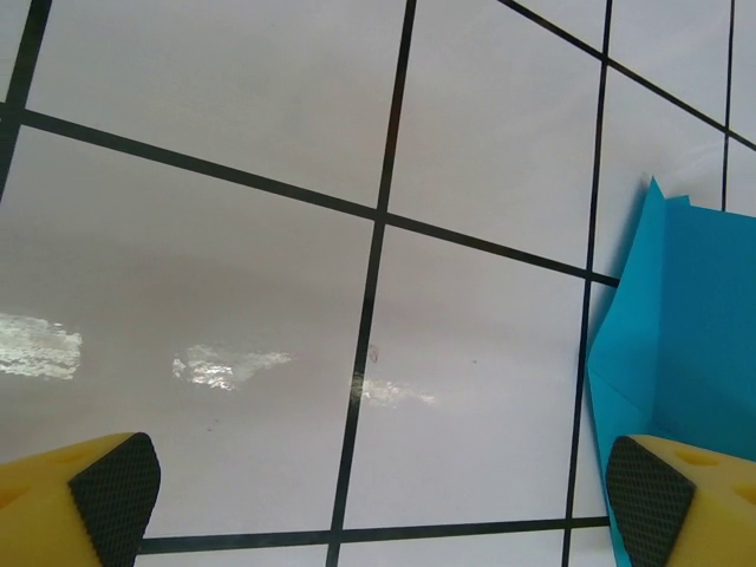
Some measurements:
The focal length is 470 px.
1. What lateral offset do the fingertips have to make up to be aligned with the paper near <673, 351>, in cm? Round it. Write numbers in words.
thirteen centimetres to the right
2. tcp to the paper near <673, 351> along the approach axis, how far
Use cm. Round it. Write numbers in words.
eleven centimetres
